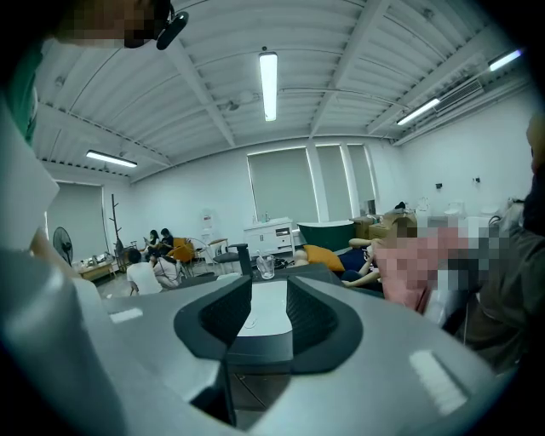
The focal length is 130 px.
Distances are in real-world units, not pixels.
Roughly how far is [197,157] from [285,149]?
2.238 meters

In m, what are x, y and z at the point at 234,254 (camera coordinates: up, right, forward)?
(-0.689, -0.557, 2.074)

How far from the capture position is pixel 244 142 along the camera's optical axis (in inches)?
108.98

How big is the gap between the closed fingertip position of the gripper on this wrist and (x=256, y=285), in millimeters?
520

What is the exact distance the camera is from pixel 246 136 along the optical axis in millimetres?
2755

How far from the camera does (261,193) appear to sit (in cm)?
309.2

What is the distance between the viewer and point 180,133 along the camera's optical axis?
2.028m

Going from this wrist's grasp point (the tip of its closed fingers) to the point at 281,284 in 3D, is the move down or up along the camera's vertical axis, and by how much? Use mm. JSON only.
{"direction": "down", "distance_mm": 261}

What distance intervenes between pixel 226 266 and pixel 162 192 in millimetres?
2751

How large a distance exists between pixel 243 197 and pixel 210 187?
893 mm

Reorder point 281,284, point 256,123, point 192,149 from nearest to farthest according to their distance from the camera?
1. point 281,284
2. point 256,123
3. point 192,149

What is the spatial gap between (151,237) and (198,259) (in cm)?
157.9

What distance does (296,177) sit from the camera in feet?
10.099

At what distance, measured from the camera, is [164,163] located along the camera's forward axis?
2.624 meters

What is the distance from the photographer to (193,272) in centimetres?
234.6

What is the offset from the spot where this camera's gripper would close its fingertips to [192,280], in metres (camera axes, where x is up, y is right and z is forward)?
(-0.347, -0.436, 0.544)

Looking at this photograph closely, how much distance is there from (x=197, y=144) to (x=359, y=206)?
4.403 meters

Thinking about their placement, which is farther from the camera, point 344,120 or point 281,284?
point 344,120

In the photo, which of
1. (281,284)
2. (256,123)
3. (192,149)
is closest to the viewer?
(281,284)

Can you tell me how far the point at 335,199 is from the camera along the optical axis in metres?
3.049

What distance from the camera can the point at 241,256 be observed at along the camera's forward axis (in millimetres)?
595

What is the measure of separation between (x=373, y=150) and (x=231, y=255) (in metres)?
4.524

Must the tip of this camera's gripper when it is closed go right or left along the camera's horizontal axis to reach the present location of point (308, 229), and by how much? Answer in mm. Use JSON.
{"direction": "right", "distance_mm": 811}

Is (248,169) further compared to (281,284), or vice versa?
(248,169)

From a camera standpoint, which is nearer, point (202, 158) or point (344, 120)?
point (344, 120)

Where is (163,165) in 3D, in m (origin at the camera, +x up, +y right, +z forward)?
(1.305, -2.871, 2.848)

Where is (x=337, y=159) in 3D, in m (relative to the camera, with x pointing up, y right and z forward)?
(1.411, 1.840, 3.017)
